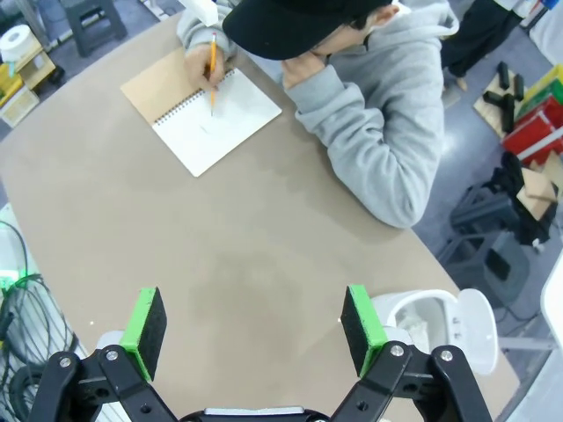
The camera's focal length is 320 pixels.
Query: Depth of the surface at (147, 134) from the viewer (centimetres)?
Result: It's roughly 56.0 centimetres from the lens.
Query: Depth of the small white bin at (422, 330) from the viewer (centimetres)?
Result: It's roughly 44.2 centimetres from the lens.
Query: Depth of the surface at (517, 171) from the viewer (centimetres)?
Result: It's roughly 113.1 centimetres from the lens.
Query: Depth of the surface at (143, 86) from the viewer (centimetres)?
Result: It's roughly 58.1 centimetres from the lens.
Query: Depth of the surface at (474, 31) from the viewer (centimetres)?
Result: It's roughly 123.7 centimetres from the lens.
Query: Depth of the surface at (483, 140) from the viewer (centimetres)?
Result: It's roughly 173.6 centimetres from the lens.
